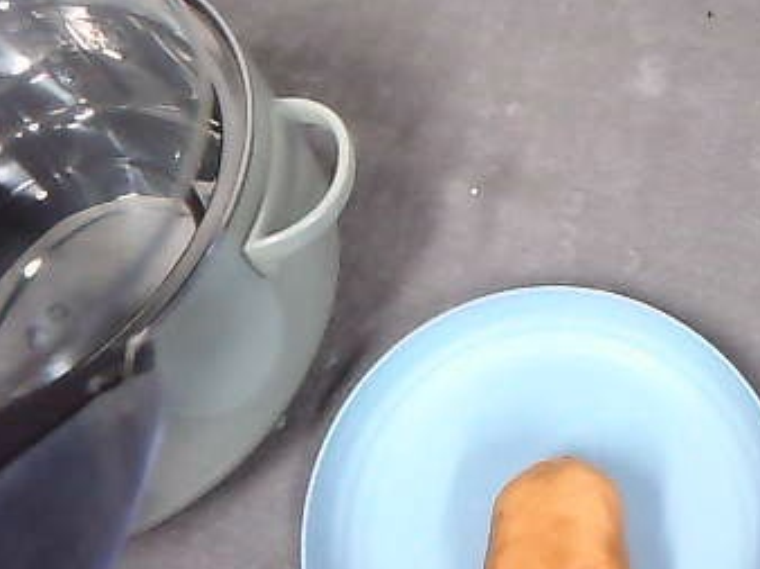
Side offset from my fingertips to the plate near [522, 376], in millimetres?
right: 9 millimeters
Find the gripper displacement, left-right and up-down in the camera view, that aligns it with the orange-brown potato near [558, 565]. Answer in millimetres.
right: 21 millimeters, down: 203 millimeters
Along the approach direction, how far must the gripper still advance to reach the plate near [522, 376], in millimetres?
256 millimeters
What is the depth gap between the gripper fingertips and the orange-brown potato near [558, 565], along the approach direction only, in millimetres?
185 millimeters
